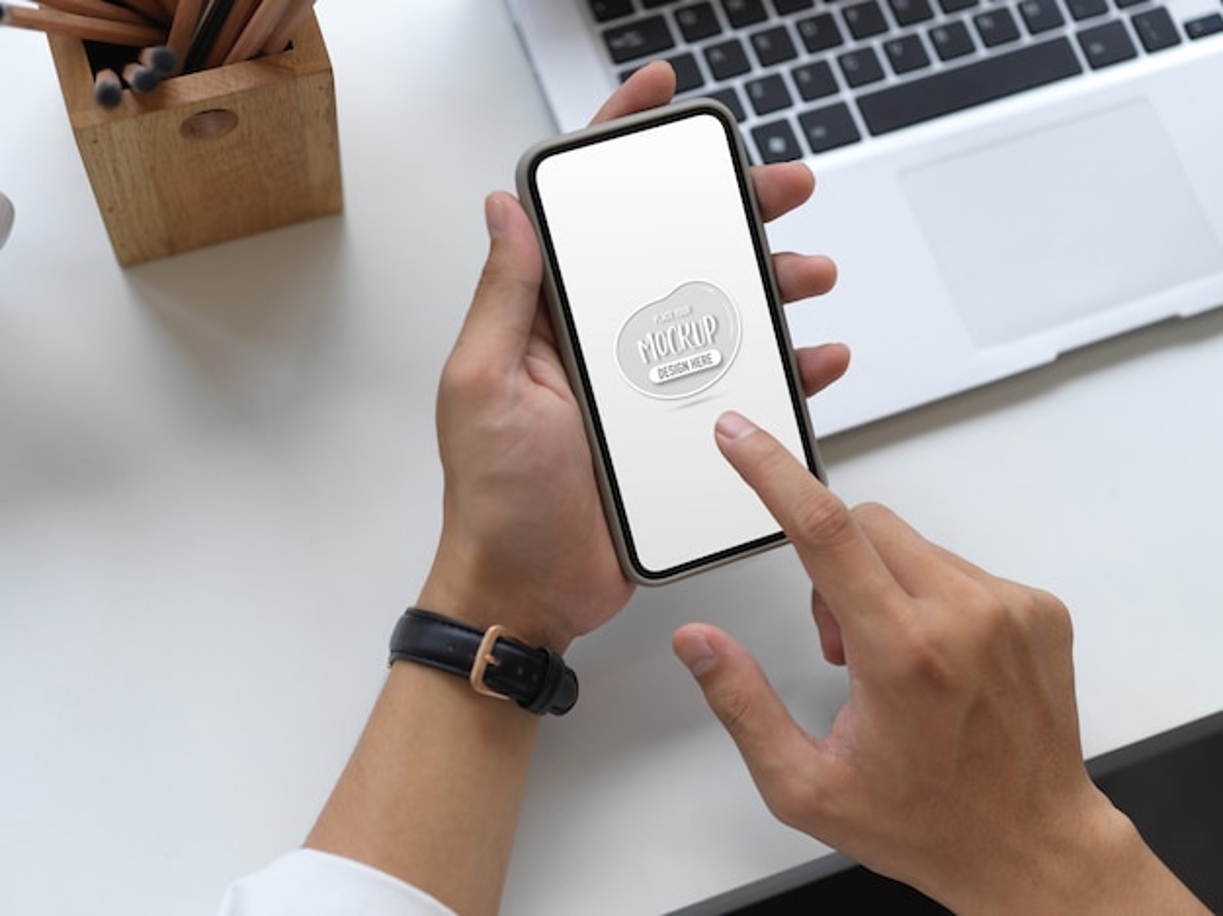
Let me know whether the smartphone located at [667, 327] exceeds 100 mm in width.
no
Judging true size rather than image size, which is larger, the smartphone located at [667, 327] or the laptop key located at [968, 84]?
smartphone
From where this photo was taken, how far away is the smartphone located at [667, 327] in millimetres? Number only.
736
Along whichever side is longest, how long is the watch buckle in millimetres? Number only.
23
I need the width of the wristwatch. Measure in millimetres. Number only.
23
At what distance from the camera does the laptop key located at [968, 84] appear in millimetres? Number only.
834
